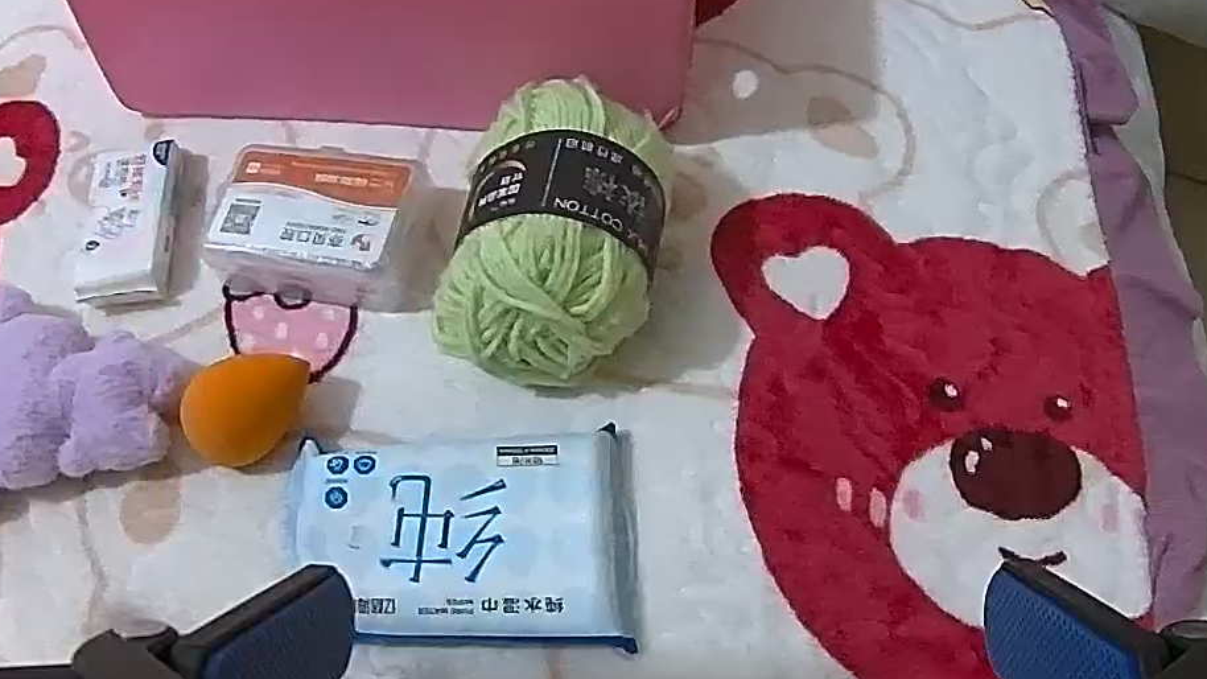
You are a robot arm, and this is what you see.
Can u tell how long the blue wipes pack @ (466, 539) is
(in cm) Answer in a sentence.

The overall length of the blue wipes pack @ (466, 539) works out to 11.9 centimetres.

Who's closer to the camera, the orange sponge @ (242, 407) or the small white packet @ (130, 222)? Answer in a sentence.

Of the orange sponge @ (242, 407) and the small white packet @ (130, 222), nearest the camera position is the orange sponge.

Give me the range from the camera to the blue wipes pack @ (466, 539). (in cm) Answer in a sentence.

The estimated depth of the blue wipes pack @ (466, 539) from the camera is 32.9 centimetres.

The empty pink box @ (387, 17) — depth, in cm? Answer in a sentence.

The camera sees the empty pink box @ (387, 17) at a depth of 37.4 centimetres.

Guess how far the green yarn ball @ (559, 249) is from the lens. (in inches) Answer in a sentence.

Along the camera's viewing axis, the green yarn ball @ (559, 249) is 12.9 inches out.

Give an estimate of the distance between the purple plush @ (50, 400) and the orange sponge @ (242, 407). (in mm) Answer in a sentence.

Taking depth into account, the purple plush @ (50, 400) and the orange sponge @ (242, 407) are 84 millimetres apart.

